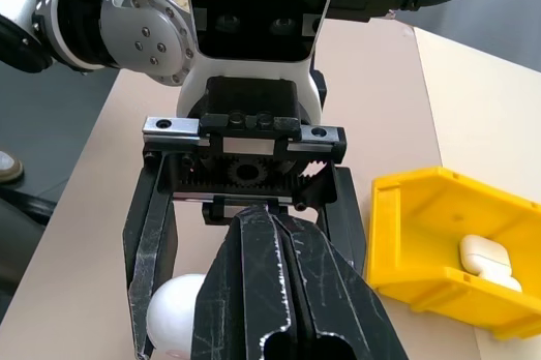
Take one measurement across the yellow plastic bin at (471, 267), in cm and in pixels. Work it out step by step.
True size ~ 11.7 cm
Edge pixels: (455, 318), (497, 189)
Size in pixels = sqrt((497 - 455)**2 + (318 - 189)**2) = 136 px
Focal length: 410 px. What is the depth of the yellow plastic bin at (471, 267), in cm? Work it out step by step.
Distance = focal length * true size / size in pixels = 410 * 11.7 / 136 = 35.3 cm
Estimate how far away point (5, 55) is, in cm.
28.4
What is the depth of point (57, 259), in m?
0.301
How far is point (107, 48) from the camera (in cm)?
25.9
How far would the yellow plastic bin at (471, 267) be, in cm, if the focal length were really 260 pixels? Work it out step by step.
Distance = focal length * true size / size in pixels = 260 * 11.7 / 136 = 22.4 cm
